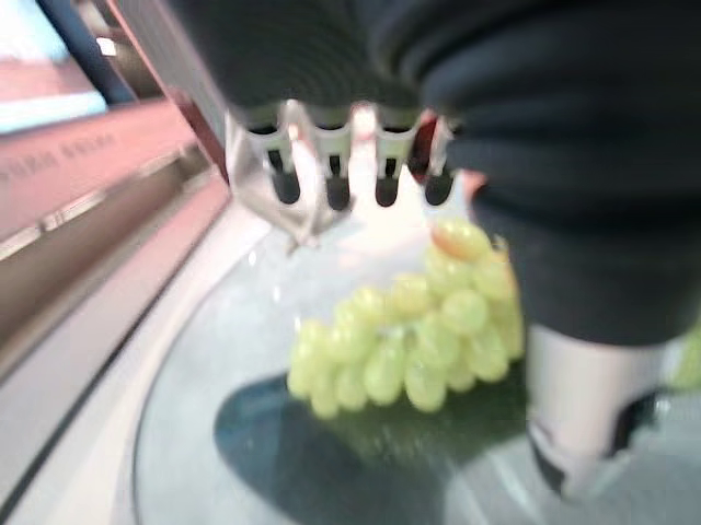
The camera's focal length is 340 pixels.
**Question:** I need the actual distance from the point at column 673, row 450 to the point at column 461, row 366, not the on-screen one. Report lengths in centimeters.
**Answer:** 7.9 cm.

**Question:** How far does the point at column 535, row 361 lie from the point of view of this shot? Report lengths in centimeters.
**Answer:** 6.4 cm.

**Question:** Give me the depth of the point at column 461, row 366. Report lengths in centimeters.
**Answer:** 16.3 cm.

